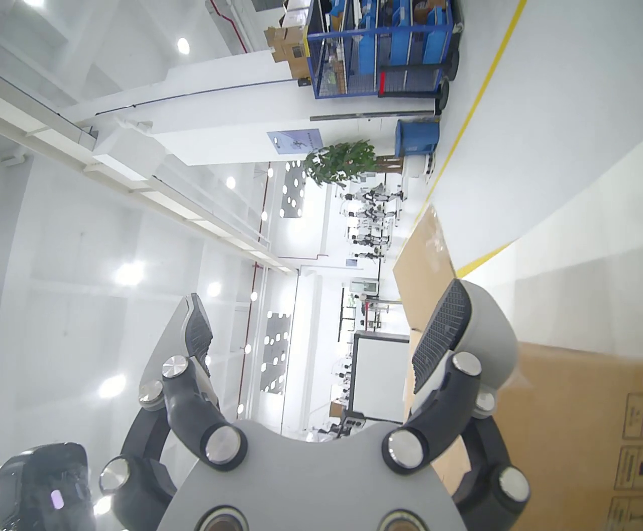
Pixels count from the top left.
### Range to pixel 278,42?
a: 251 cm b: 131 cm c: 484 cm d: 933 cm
a

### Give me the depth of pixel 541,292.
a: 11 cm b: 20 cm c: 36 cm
c

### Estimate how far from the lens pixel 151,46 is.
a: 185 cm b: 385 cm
b

